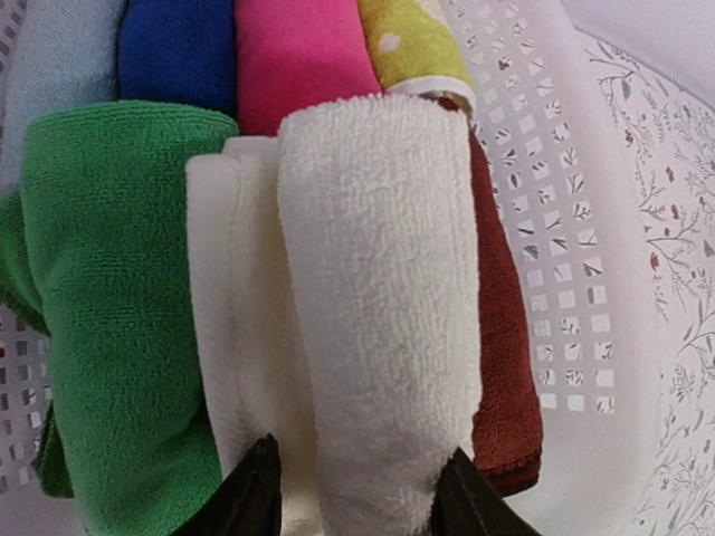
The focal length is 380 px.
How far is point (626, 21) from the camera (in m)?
0.275
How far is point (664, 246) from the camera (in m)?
0.260
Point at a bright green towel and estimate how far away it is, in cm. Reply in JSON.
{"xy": [103, 192], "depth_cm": 8.3}
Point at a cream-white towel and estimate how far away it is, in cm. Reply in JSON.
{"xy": [375, 207], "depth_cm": 6.6}
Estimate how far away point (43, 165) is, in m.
0.078
